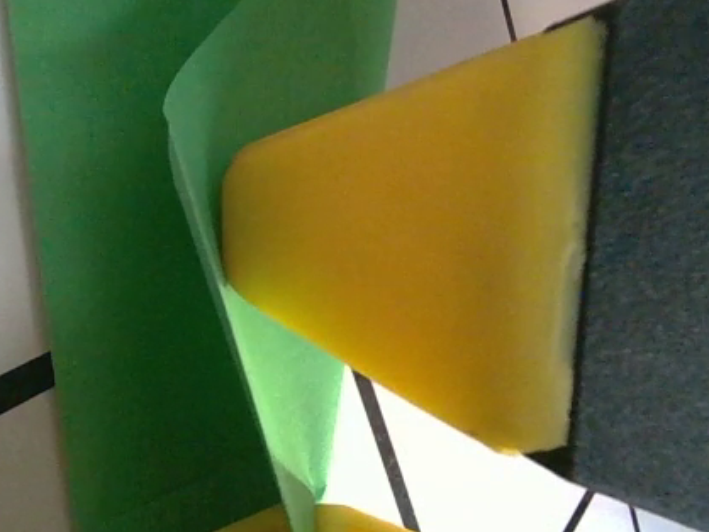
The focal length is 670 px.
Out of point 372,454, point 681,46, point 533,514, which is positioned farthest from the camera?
point 533,514

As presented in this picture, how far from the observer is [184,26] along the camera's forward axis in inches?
3.67

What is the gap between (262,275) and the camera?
69mm

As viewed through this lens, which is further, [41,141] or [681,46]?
[41,141]

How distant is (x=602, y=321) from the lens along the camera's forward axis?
51 millimetres

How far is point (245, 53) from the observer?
0.259 feet

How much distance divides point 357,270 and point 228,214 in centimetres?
1.9

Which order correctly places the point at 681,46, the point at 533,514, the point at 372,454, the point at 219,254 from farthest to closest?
the point at 533,514 > the point at 372,454 > the point at 219,254 > the point at 681,46

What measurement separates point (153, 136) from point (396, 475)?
0.244 ft

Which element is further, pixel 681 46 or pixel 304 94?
pixel 304 94

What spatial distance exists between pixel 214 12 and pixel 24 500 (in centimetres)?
7.0

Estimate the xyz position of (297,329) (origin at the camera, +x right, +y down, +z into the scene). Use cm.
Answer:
(-0.6, 0.6, 6.7)

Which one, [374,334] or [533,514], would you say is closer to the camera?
[374,334]

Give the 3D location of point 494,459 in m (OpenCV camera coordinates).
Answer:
(0.031, 0.043, 0.151)

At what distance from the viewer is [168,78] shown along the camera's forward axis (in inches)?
3.57

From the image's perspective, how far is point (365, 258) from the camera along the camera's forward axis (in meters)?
0.06

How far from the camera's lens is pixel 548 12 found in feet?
0.68

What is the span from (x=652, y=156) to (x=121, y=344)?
0.06m

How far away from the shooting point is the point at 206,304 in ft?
0.30

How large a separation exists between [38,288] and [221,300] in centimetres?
2.2

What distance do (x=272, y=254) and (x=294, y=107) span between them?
0.03m

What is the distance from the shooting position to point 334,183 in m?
0.06

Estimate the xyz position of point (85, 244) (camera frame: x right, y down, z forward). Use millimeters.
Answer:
(-33, -3, 80)
